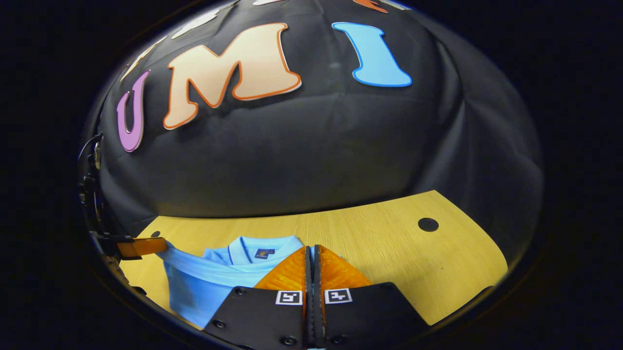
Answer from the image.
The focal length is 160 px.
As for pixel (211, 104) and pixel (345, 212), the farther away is pixel (345, 212).
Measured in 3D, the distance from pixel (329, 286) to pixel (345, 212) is 320 millimetres.
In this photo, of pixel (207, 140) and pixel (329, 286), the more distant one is pixel (207, 140).
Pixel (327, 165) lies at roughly 350 millimetres from the camera.
